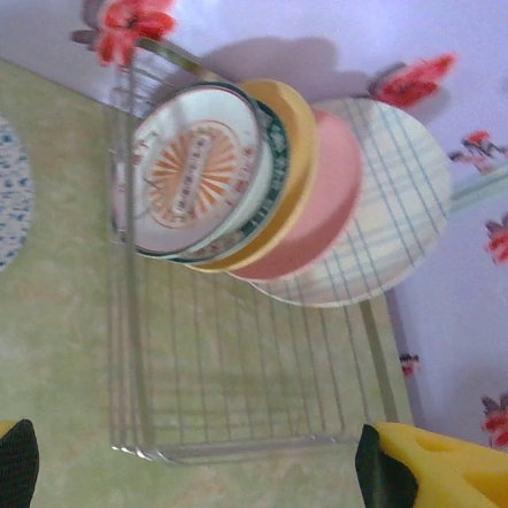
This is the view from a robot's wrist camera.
how far r the fingers from the orange-yellow plate at pixel [297, 138]
Give it in inches. -> 14.0
